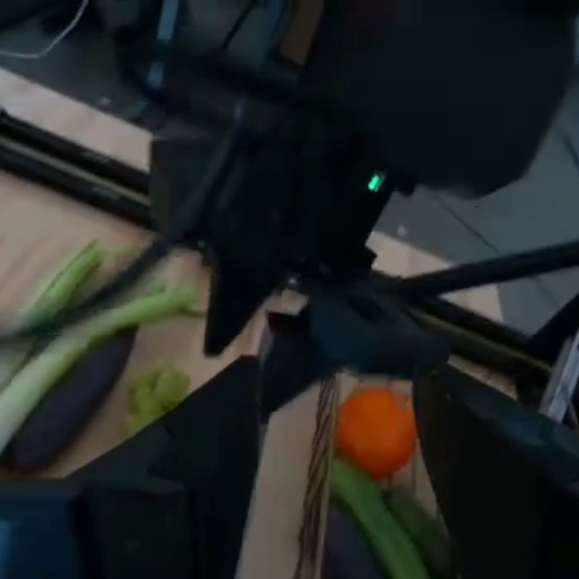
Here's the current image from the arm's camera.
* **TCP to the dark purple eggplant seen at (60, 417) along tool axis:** 22.4 cm
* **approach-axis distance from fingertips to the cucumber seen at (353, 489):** 24.3 cm
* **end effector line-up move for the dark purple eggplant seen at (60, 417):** left 18.2 cm, down 15.6 cm
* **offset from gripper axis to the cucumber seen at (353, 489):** right 3.3 cm, down 23.5 cm
